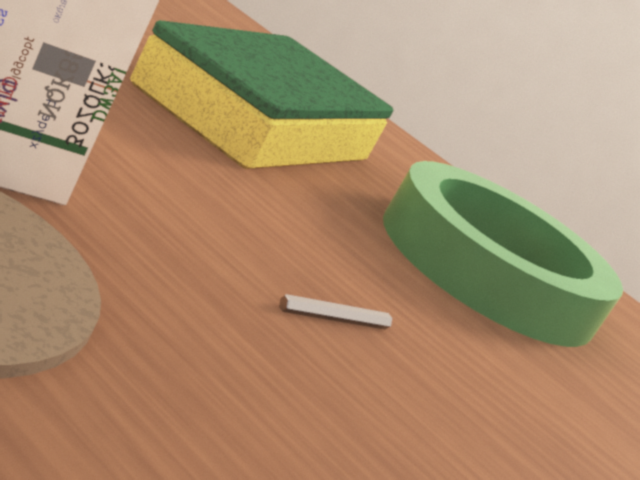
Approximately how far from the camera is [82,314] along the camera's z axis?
0.29 meters

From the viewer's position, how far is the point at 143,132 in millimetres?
432

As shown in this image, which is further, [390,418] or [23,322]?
[390,418]

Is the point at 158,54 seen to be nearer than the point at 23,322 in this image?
No

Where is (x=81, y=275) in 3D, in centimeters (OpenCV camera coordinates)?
(-6.5, 1.0, 30.4)

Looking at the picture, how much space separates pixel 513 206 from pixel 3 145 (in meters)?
0.26

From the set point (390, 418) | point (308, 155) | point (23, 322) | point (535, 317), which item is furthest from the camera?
point (308, 155)

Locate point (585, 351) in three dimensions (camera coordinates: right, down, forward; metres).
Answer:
(0.110, 0.046, 0.459)

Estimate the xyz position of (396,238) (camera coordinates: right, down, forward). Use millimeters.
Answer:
(32, -1, 459)

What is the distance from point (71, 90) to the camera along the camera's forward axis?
1.065 feet

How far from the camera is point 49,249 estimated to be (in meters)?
0.31

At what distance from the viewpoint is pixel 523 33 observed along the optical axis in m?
3.30

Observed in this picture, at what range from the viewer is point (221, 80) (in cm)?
44.9

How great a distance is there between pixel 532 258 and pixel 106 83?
0.833ft

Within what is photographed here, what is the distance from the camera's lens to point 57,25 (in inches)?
12.33

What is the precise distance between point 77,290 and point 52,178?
0.06 metres

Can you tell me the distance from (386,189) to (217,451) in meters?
0.27

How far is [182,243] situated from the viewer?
36.2cm

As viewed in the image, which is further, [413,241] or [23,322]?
[413,241]

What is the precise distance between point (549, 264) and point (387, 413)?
0.20 meters

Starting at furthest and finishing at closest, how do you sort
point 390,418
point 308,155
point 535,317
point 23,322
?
point 308,155, point 535,317, point 390,418, point 23,322

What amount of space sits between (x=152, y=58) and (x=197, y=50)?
2.3 centimetres

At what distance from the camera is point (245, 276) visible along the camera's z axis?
0.36 m
